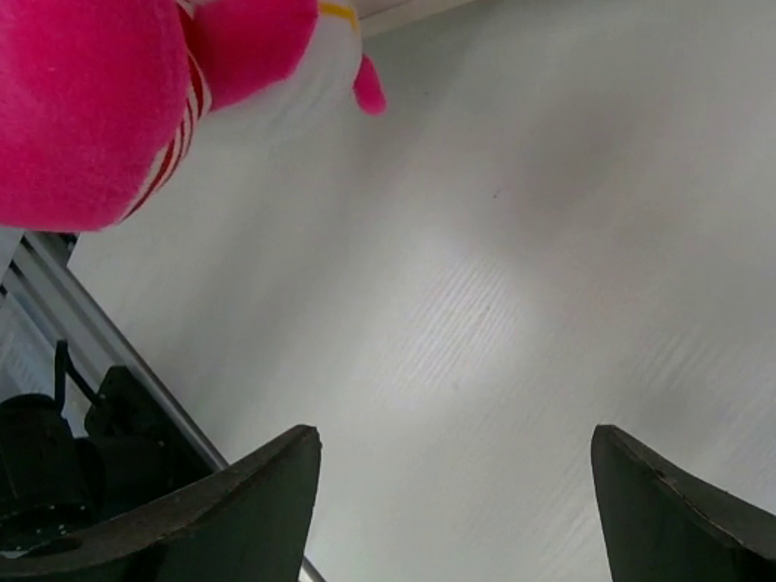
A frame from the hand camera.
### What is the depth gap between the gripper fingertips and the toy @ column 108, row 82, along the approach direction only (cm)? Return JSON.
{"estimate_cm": 4.8}

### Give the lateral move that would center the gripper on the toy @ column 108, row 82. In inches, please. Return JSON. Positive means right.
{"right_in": -3.0}

